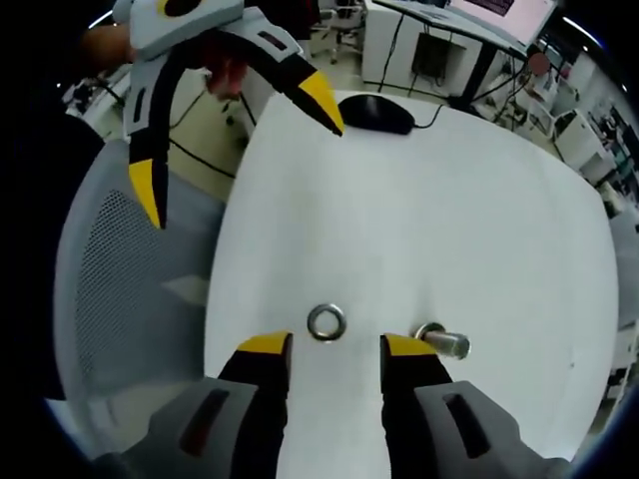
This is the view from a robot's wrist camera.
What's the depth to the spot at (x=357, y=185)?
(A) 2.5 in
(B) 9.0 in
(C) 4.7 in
(B)

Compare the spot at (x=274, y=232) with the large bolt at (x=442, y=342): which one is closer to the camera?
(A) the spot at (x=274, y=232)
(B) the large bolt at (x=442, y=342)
(B)

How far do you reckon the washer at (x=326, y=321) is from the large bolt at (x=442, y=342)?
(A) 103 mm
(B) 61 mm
(A)

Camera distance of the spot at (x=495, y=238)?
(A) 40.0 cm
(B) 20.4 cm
(B)

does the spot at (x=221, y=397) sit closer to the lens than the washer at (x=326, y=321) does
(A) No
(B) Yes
(B)

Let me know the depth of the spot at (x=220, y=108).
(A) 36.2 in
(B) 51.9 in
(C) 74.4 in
(B)

